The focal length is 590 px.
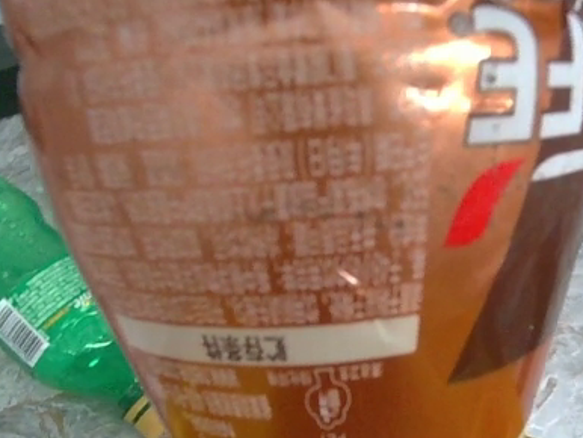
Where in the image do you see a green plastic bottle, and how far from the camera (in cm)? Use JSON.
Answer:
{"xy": [20, 289], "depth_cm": 28.7}

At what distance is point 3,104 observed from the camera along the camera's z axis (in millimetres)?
410

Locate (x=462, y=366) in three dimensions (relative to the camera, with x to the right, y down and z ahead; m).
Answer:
(0.017, 0.014, 0.056)

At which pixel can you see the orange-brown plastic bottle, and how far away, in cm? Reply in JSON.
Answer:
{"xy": [308, 212], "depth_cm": 5.1}

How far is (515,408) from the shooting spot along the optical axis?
0.06m

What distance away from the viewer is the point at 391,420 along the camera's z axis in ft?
0.18

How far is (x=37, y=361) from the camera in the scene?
11.18 inches

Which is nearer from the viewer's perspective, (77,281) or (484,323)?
(484,323)

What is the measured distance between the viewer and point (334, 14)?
48 mm

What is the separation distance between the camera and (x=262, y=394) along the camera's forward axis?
56 millimetres

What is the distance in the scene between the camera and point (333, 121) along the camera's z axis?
4.9cm

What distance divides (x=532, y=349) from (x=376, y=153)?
0.096 ft

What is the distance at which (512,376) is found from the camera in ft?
0.20

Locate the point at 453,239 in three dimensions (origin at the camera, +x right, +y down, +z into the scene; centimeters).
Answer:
(1.5, 0.2, 5.2)

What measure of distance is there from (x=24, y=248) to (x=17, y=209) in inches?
0.98

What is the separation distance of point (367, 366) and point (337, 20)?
0.03 meters

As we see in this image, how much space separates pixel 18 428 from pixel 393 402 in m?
0.31

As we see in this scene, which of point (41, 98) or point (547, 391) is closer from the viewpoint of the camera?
point (41, 98)

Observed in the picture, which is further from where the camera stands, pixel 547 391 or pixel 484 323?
pixel 547 391
